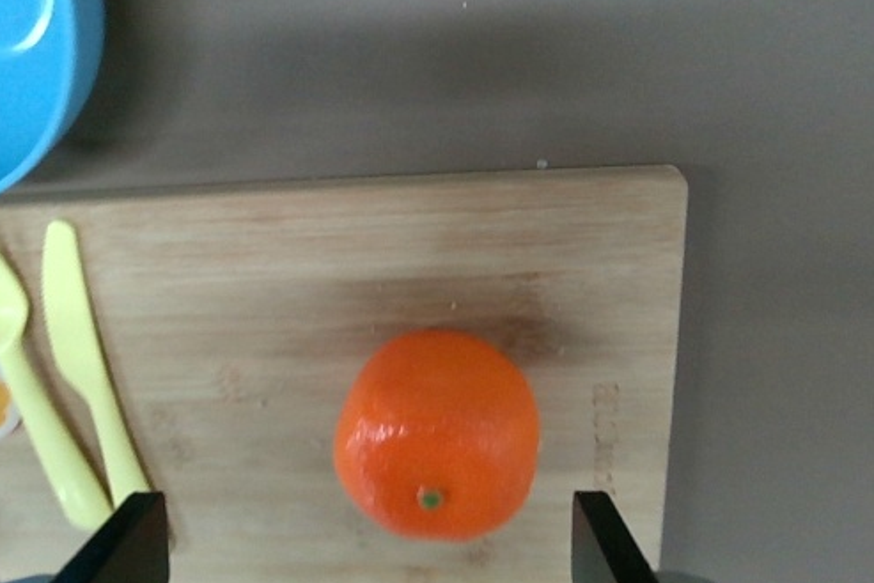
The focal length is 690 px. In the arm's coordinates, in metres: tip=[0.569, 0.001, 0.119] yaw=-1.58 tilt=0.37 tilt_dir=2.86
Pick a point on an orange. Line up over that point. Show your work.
Orange: at (438, 424)
Spot straight below the gripper: (416, 290)
Error right in the image ≈ 0.012 m
Error up in the image ≈ -0.019 m
Image right, in the arm's axes = (cos(yaw), sin(yaw)) = (cos(-1.58), sin(-1.58)) = (-0.009, -1.000)
Image up, in the arm's axes = (-sin(yaw), cos(yaw)) = (1.000, -0.009)
Move = error right · image right + error up · image up = 0.012 · (-0.009, -1.000) + (-0.019) · (1.000, -0.009) = (-0.019, -0.012) m
Goal = tip + move = (0.569, 0.001) + (-0.019, -0.012) = (0.550, -0.011) m
Distance to move = √((-0.019)² + (-0.012)²) = 0.022 m
Lined up to begin with (within 0.02 m)? 0.022 ≥ 0.02, so no
